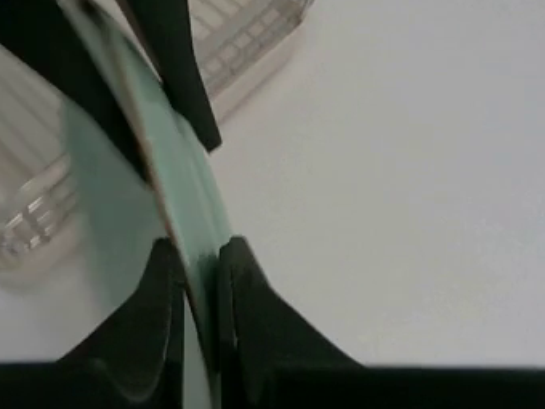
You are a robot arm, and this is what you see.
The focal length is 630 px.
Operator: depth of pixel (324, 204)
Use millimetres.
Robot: I'd estimate 449 mm.
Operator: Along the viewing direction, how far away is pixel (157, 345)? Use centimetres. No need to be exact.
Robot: 9 cm, roughly.
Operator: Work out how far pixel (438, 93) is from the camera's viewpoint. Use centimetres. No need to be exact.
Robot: 49 cm or so.
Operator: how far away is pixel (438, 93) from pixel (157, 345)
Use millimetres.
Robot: roughly 441 mm
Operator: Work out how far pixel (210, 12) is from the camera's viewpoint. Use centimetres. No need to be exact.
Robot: Pixel (210, 12) sits about 49 cm away.
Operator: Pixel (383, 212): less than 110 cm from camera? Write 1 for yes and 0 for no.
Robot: 1
